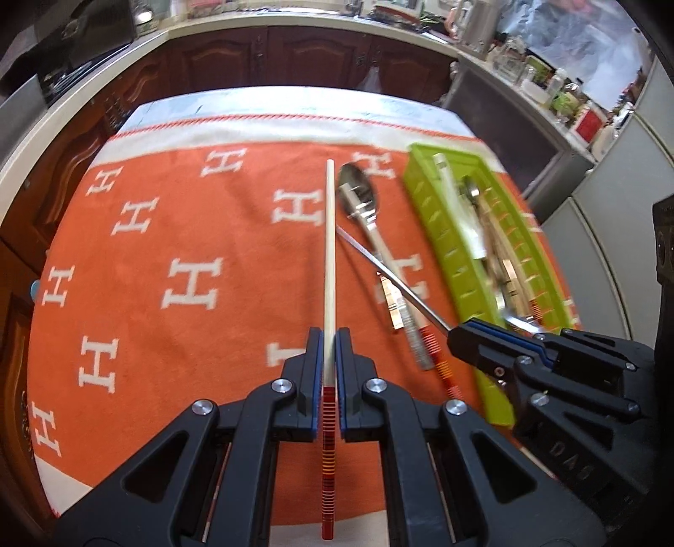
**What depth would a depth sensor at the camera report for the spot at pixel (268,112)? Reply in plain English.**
33 cm or so.

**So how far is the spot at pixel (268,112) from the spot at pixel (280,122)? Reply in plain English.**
About 5 cm.

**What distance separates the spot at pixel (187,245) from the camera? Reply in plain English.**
Looks like 20 cm.

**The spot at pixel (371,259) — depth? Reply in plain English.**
Roughly 21 cm from the viewpoint.

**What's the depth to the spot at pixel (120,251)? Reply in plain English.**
Around 19 cm.

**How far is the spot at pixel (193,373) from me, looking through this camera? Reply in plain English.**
Maybe 15 cm.

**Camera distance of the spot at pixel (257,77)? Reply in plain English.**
It's about 72 cm away.

